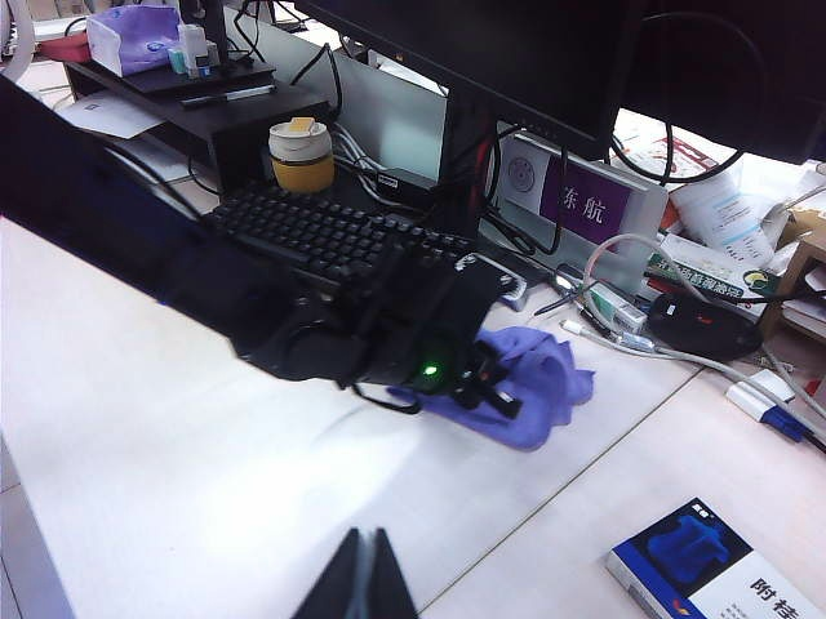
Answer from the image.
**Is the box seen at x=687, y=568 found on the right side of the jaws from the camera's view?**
Yep

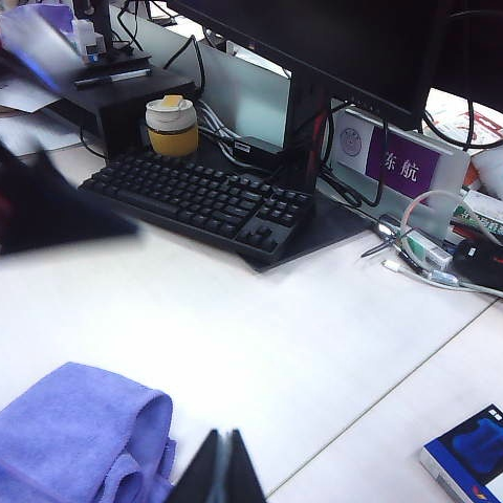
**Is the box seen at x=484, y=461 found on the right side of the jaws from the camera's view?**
Yep

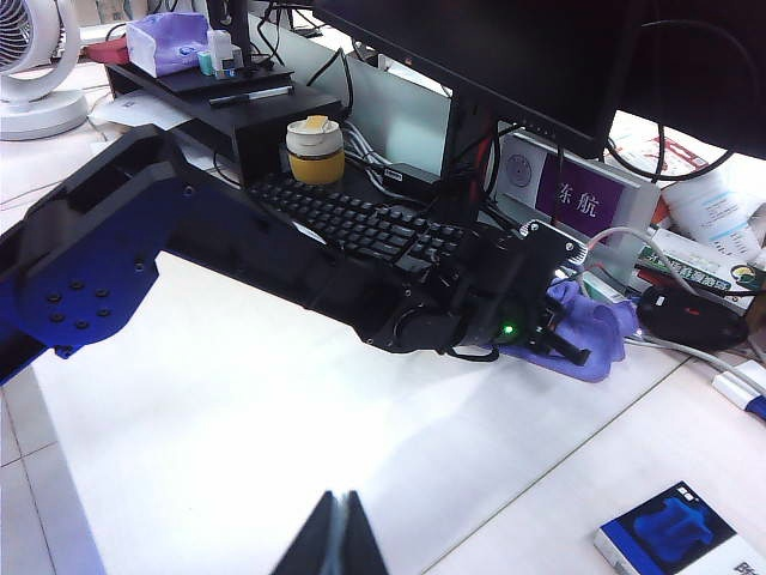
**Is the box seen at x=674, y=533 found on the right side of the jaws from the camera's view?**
Yep

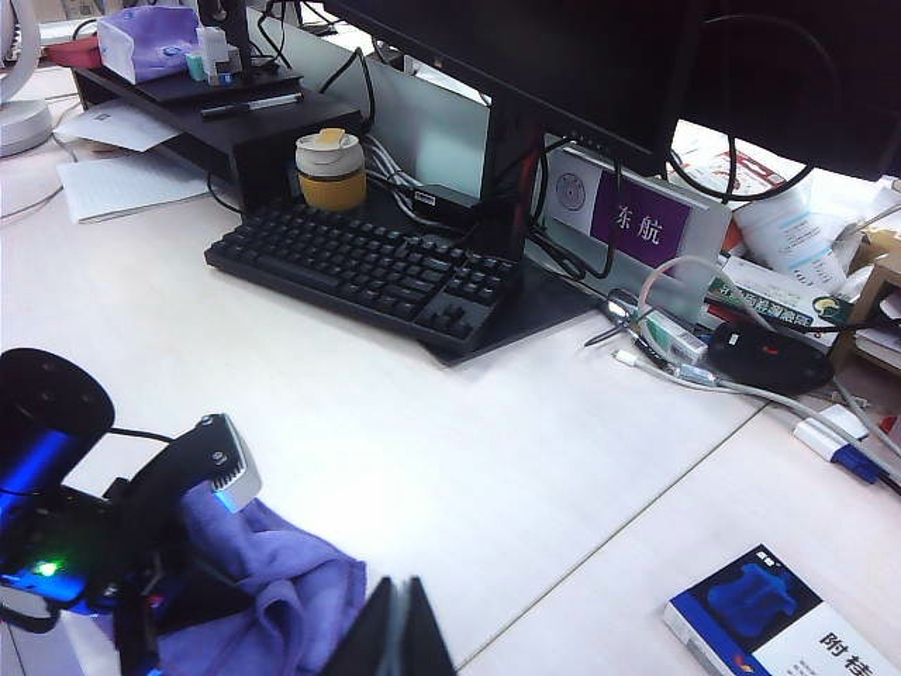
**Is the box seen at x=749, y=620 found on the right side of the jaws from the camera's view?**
Yep

